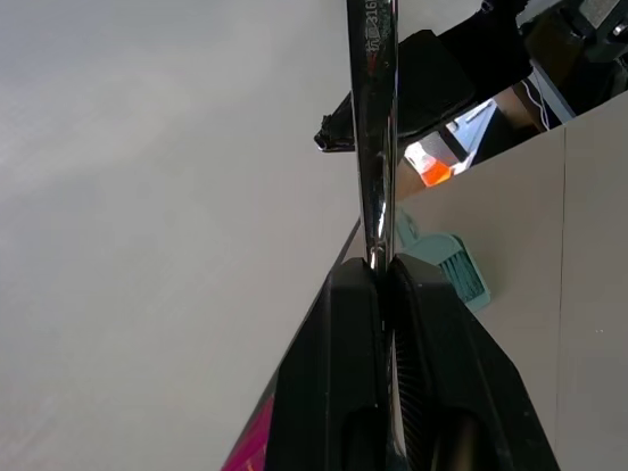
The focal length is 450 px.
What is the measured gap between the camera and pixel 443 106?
0.137m

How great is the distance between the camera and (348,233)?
89.8cm

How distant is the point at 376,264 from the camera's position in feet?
0.301

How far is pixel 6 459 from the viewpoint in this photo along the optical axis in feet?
1.738

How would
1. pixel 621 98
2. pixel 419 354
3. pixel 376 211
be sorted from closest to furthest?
pixel 419 354 < pixel 376 211 < pixel 621 98

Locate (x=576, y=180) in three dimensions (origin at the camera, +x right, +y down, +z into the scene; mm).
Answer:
(295, -62, 486)

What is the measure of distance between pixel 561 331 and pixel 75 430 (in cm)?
57.4

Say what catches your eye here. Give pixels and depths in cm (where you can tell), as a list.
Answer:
- spoon (374, 104): 8.6 cm
- teal dustpan (449, 272)

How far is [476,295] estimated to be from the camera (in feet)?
1.519

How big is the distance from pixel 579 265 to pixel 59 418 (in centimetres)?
62.1

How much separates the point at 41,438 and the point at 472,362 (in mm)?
645

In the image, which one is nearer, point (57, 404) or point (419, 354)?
point (419, 354)

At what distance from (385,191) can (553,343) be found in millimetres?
349

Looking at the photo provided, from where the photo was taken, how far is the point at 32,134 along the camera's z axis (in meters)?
0.603

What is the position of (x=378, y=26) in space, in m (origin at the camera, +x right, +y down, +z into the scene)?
(0.012, -0.039, 0.082)

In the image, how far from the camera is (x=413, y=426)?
6.6cm

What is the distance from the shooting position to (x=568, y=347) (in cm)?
35.5
